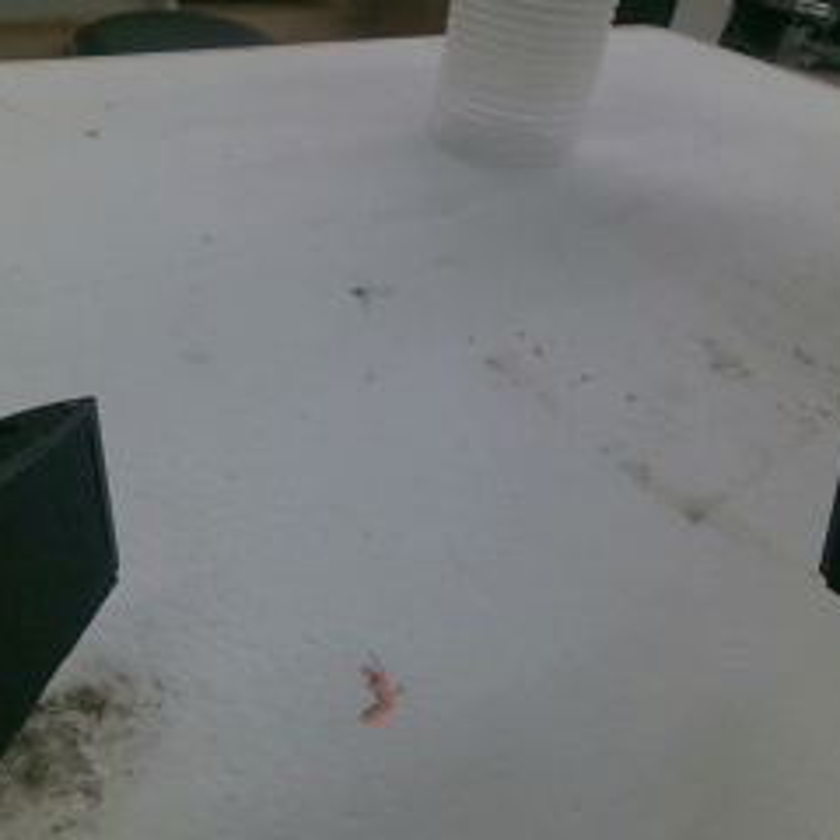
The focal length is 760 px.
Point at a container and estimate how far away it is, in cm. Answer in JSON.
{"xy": [523, 82], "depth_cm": 32.0}
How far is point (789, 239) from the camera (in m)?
0.327
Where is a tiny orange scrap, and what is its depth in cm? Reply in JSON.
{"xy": [376, 691], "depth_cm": 13.8}
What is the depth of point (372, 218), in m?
0.287
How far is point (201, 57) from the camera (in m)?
0.413
